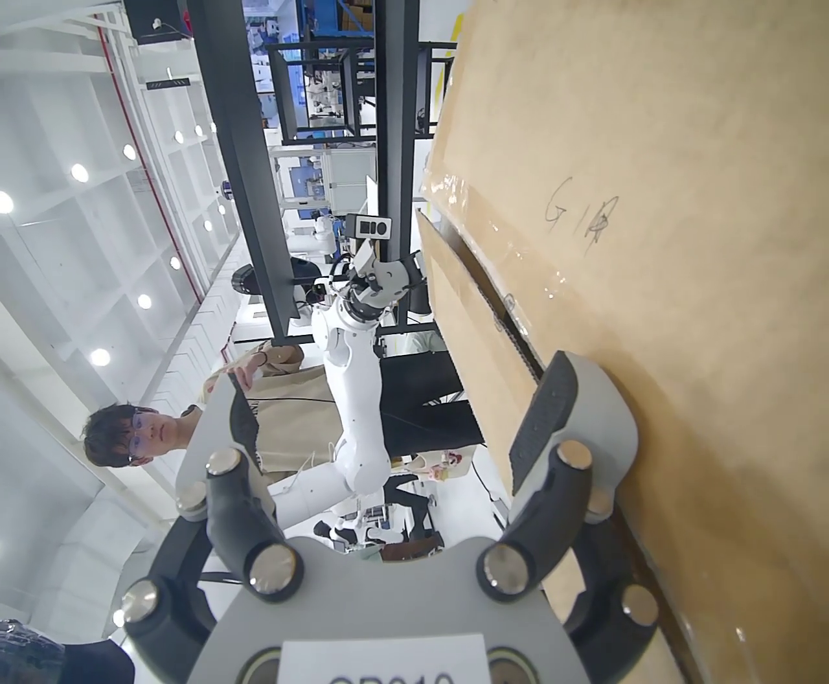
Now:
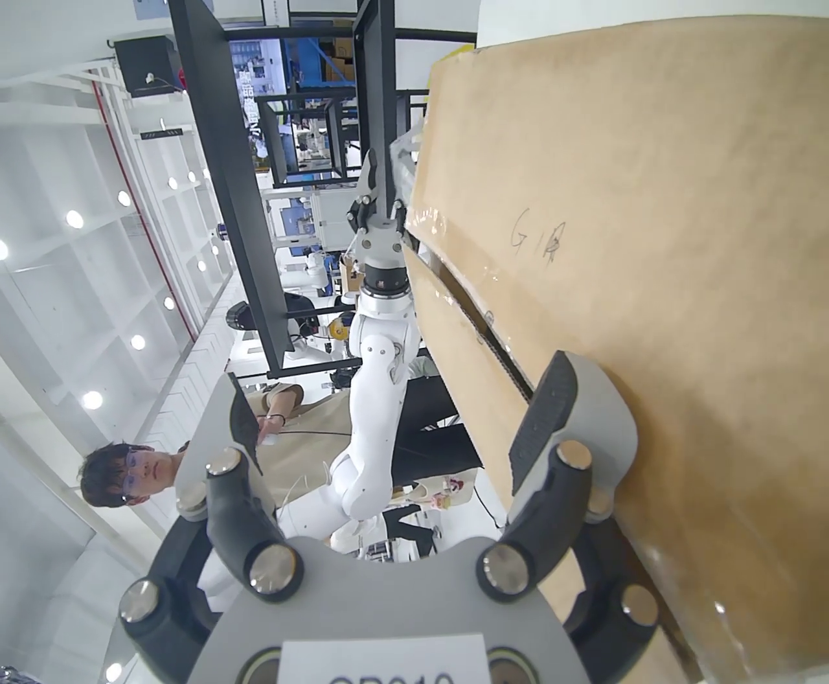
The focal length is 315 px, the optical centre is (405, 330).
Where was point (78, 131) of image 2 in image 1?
[83, 80]
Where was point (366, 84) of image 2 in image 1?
[386, 31]
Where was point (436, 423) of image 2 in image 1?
[440, 399]
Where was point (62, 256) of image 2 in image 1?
[68, 210]
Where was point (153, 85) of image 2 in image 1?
[160, 31]
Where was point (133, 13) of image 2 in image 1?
out of view
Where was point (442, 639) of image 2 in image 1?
on the gripper
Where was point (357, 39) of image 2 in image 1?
out of view
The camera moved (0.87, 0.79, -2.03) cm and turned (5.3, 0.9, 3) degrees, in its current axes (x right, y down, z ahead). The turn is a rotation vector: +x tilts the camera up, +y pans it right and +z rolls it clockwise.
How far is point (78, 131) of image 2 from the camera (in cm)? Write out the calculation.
Match in image 1: (83, 80)
Lens distortion: too large to triangulate
Depth ≈ 355.9 cm
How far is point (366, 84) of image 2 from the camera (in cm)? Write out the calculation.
Match in image 1: (386, 31)
Lens distortion: too large to triangulate
Depth ≈ 73.2 cm
